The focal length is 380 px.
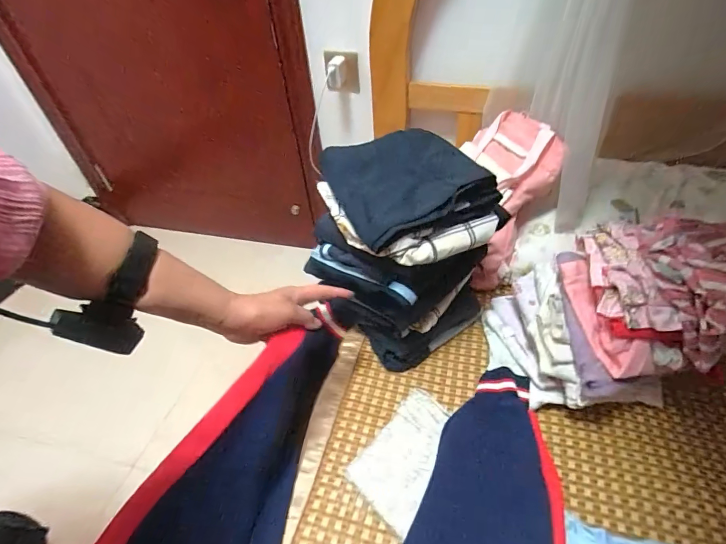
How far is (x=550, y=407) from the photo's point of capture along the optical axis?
56.2 cm

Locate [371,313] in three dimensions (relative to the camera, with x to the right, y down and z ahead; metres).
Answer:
(0.016, 0.064, 0.595)

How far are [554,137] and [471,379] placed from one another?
0.433m

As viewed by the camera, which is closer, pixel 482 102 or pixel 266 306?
pixel 266 306

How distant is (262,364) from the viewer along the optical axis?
453 millimetres

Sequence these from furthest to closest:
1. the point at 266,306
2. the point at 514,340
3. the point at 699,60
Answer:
the point at 699,60 > the point at 514,340 > the point at 266,306

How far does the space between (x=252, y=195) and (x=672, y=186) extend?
3.840ft

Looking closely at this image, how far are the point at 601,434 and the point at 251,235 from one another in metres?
1.243

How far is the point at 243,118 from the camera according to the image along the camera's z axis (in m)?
1.171

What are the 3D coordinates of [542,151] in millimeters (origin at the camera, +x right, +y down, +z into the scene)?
(313, -210, 629)

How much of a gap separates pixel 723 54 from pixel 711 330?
0.613 m

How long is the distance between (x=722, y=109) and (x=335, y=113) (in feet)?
2.903

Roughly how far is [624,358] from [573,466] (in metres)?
0.168

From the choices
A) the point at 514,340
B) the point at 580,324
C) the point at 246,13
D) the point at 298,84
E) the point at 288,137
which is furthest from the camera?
the point at 288,137

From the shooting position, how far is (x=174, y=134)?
1.224 m

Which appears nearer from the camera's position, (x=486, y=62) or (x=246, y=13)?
(x=246, y=13)

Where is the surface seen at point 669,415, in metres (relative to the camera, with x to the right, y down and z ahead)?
(0.459, 0.214, 0.541)

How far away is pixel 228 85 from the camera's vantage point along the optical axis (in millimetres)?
1096

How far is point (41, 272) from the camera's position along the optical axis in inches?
14.11

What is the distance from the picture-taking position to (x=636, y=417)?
0.543m

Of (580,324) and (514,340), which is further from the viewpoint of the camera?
(514,340)

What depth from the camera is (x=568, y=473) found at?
0.502m

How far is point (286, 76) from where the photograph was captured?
1031 millimetres
